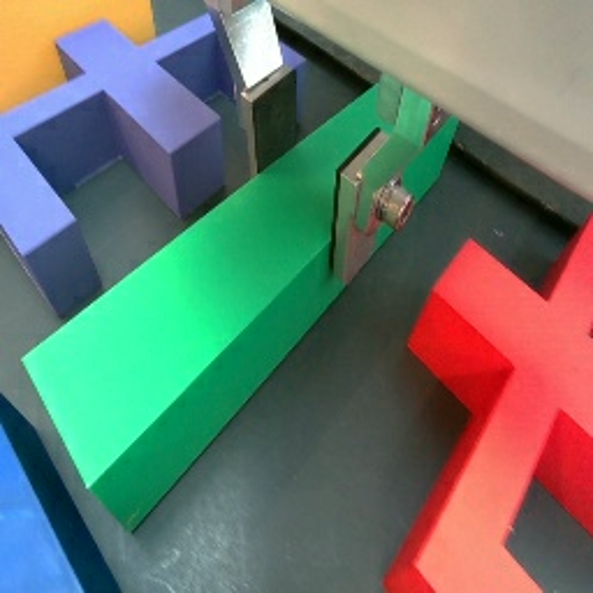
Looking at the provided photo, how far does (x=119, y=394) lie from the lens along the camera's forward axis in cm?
10.4

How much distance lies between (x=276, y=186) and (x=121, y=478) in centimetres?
9.7

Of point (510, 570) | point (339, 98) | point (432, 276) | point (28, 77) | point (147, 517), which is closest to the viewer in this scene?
point (510, 570)

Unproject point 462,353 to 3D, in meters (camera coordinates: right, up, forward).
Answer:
(0.065, -0.016, 0.135)

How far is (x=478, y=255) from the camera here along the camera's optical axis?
0.142 meters

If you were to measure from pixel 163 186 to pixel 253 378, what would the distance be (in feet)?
0.289

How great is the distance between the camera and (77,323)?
11.4cm

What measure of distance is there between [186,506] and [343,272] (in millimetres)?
85

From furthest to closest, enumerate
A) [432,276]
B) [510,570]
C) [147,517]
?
[432,276], [147,517], [510,570]

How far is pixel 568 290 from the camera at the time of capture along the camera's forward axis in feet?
0.451

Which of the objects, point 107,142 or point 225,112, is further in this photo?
point 225,112

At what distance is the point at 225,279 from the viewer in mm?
126

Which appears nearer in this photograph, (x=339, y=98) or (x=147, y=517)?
(x=147, y=517)

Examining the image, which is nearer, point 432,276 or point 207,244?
point 207,244

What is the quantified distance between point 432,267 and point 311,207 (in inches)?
2.79

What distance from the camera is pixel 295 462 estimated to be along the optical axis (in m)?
0.130

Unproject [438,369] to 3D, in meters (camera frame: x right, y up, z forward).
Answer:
(0.061, -0.023, 0.148)

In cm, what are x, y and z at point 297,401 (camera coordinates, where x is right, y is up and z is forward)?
(0.3, -3.1, 14.1)

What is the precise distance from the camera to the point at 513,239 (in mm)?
192

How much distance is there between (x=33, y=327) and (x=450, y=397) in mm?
172

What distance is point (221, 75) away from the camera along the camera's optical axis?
0.734 feet

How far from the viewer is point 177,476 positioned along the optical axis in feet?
0.404

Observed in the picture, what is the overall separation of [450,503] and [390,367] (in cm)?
5.6
